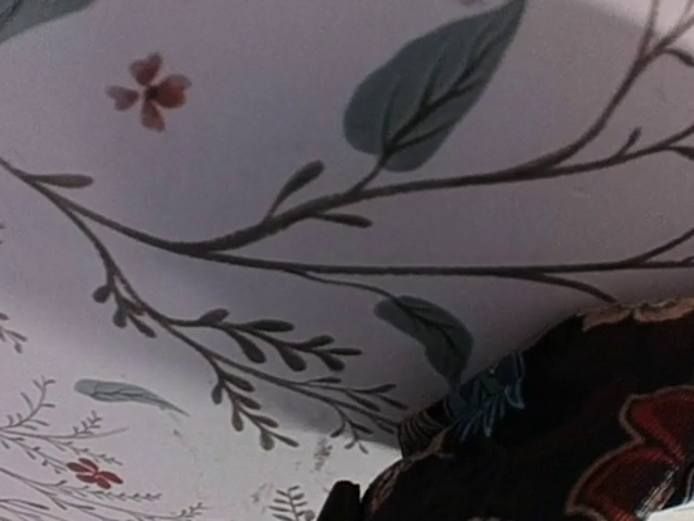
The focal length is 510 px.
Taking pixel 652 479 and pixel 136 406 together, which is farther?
pixel 136 406

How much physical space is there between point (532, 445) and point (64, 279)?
83mm

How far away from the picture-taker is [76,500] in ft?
0.414

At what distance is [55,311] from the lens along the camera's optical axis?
86 millimetres

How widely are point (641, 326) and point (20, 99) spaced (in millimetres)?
109

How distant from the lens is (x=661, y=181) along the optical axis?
0.072m

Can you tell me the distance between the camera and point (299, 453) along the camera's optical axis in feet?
0.355

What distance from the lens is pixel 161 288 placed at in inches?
3.27

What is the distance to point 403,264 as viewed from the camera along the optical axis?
0.081 meters

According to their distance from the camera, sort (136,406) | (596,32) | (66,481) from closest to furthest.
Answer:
(596,32) → (136,406) → (66,481)

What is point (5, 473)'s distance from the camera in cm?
12.1

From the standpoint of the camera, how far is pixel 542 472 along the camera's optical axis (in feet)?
0.219

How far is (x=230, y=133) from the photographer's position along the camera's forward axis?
0.068 meters

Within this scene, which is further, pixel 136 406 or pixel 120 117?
pixel 136 406

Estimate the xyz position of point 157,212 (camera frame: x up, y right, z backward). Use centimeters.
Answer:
(0.7, -2.9, -7.5)

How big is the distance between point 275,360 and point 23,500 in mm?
115

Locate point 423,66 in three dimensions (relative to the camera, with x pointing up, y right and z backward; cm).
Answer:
(2.6, 1.0, -6.3)

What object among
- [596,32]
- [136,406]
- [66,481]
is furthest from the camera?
[66,481]

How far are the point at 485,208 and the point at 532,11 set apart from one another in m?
0.030

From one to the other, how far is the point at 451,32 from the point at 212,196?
41 mm

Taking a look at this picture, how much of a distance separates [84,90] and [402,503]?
7.9 centimetres

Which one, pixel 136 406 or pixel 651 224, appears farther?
pixel 136 406

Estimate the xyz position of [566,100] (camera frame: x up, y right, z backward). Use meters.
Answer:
(0.023, 0.031, -0.066)
